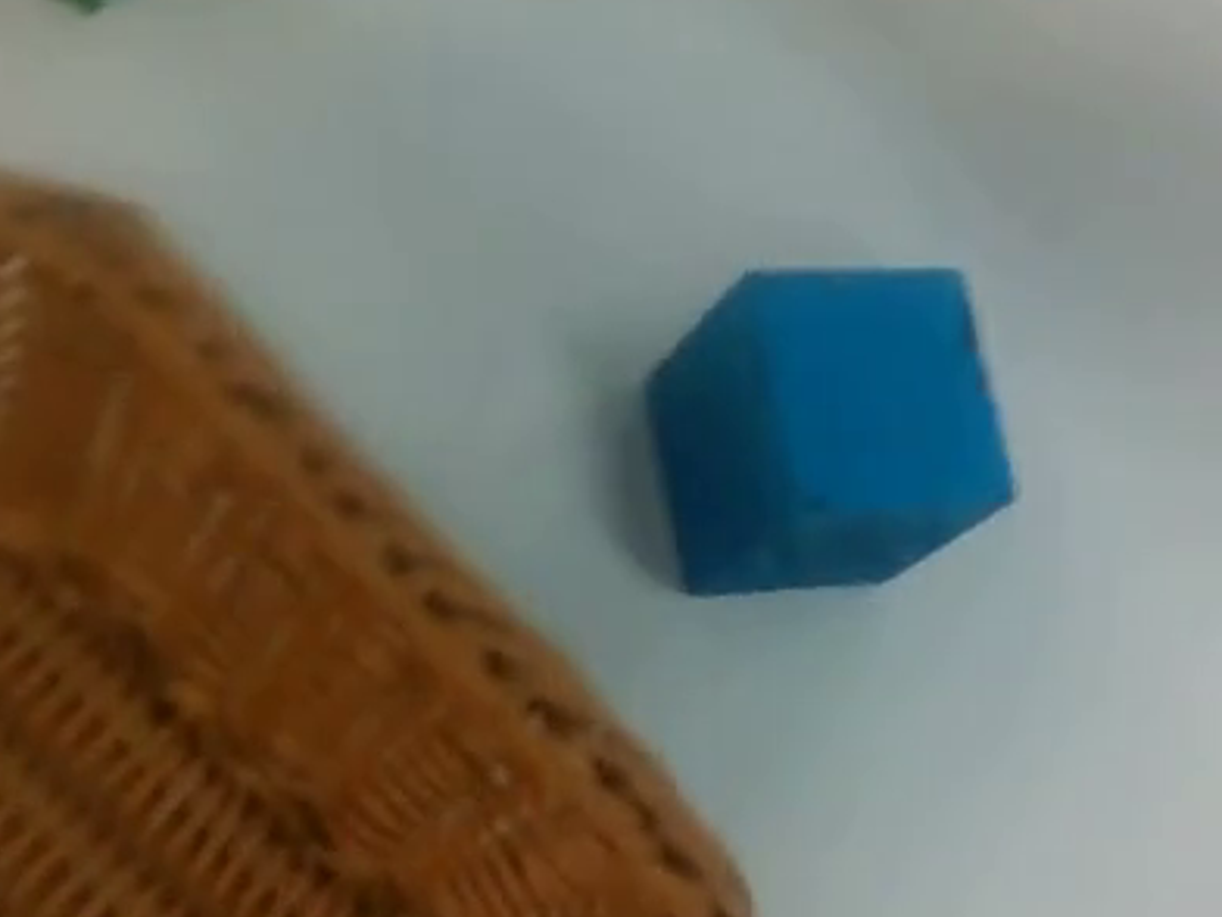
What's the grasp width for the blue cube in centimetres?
7 cm
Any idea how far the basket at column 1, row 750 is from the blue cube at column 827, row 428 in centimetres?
16 cm
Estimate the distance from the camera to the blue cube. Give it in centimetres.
35 cm
